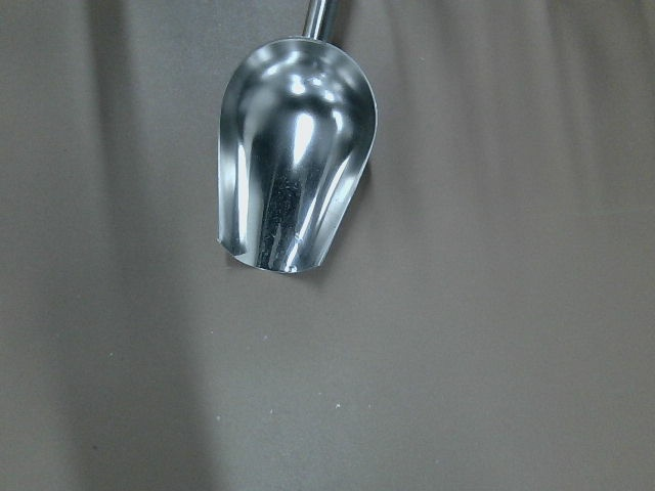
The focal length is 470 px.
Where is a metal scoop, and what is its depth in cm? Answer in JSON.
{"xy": [299, 112], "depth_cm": 30.0}
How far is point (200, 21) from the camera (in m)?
0.327
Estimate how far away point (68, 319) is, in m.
0.312
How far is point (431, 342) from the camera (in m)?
0.341
